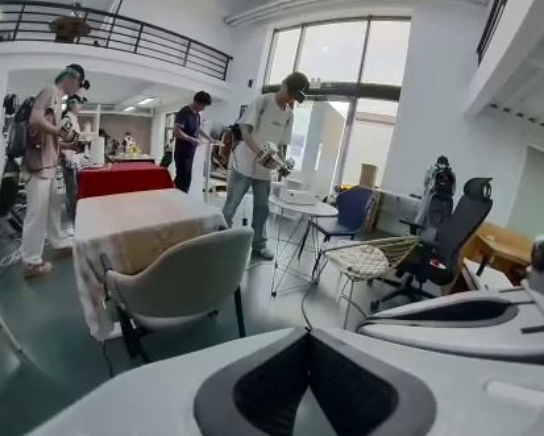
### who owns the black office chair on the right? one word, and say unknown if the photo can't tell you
unknown

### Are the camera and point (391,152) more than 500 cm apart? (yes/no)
no

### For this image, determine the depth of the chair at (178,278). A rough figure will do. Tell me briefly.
Estimated at 45 cm.

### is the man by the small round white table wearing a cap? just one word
yes

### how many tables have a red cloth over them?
there's one table with a red cloth.

